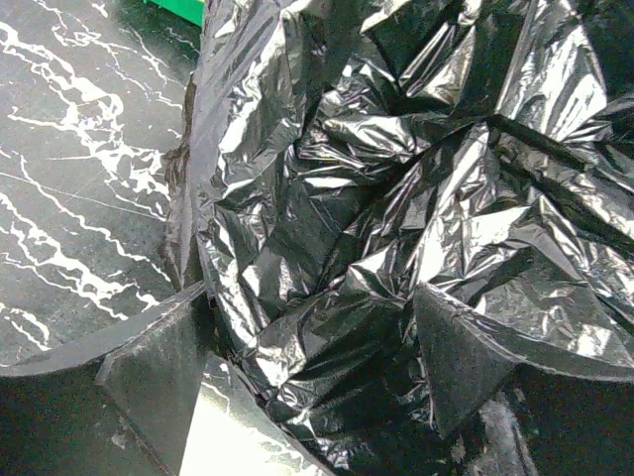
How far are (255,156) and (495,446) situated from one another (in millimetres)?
92

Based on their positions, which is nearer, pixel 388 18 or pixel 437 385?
pixel 437 385

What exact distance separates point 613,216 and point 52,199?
40.0cm

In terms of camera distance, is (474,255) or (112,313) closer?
(474,255)

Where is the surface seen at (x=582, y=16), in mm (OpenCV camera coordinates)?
(132, -112, 191)

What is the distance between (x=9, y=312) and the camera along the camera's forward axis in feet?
1.028

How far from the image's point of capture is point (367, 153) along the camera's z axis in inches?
6.61

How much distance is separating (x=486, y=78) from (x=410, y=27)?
0.045 m

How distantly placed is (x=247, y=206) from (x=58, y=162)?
0.322m

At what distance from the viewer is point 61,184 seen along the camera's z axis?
0.339m

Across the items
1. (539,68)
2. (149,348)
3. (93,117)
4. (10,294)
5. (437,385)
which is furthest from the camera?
(93,117)

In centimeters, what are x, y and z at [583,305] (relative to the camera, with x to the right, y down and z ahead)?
(10.4, 2.5, 15.0)

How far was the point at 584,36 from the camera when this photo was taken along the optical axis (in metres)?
0.194

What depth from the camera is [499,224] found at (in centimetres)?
17.3

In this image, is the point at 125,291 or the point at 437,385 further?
the point at 125,291

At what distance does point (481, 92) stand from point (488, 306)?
108mm

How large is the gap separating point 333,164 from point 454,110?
77 mm

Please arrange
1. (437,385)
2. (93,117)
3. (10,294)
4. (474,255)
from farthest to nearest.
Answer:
(93,117)
(10,294)
(474,255)
(437,385)

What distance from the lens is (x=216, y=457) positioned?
0.343 meters

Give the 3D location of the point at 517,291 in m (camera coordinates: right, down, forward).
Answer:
(0.080, 0.020, 0.155)

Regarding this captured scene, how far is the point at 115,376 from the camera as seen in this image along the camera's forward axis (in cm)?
7.5

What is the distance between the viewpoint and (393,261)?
0.157 m

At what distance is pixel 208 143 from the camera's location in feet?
0.329
